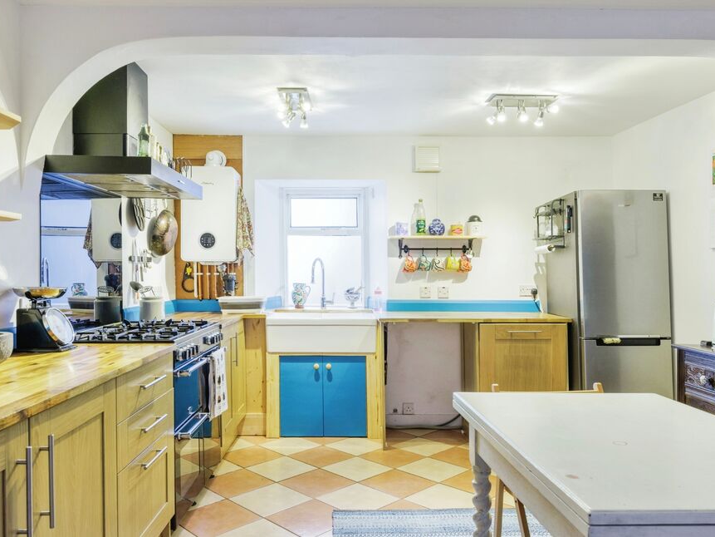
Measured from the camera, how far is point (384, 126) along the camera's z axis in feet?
13.2

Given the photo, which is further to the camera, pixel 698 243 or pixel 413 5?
pixel 698 243

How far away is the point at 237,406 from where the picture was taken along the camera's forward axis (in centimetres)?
367

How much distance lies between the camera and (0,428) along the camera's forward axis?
1.13 meters

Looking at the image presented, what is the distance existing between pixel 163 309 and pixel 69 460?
5.89ft

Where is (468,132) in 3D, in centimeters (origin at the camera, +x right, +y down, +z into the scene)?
(89, -109, 421)

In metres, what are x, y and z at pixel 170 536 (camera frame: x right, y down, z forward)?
(-0.85, 1.21, 2.37)

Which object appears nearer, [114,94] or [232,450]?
[114,94]

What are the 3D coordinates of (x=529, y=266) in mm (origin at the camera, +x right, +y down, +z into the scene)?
(1406, -17, 4296)

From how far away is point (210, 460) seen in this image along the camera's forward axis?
2998mm

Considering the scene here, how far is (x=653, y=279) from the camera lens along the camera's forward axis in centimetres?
362

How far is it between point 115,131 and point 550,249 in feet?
9.85

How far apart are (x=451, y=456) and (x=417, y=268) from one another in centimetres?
147

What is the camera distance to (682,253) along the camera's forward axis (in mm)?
3538

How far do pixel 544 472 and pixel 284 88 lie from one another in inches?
105

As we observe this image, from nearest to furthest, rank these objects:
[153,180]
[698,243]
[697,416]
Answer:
[697,416] → [153,180] → [698,243]

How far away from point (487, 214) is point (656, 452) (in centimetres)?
322

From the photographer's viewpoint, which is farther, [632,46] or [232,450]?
[232,450]

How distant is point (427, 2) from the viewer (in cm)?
216

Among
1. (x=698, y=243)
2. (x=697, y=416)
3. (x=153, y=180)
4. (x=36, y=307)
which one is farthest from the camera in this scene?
(x=698, y=243)

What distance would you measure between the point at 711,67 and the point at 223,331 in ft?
10.4

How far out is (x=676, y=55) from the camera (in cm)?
234

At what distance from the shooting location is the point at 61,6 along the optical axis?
7.27 feet
